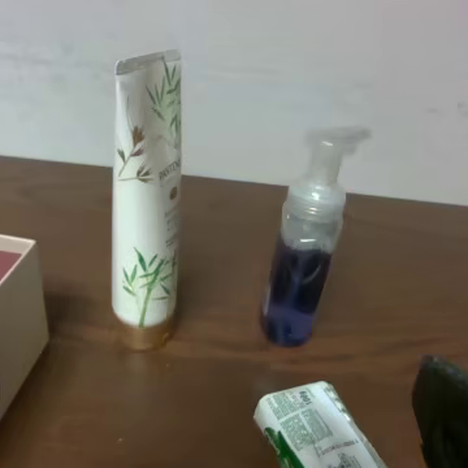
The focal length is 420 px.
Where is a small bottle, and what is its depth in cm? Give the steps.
Location: (316, 200)
Edges: (281, 224), (336, 241)
Size in pixels = √((336 − 281)² + (241 − 224)²) = 58 px
Real size ≈ 4.0 cm
Depth = focal length × real size ÷ size in pixels = 420 × 4.0 ÷ 58 = 29.0 cm
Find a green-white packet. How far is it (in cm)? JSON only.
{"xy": [304, 421], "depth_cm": 24.8}
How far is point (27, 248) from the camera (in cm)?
26.7
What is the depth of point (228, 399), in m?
0.293
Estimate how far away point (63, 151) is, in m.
0.608
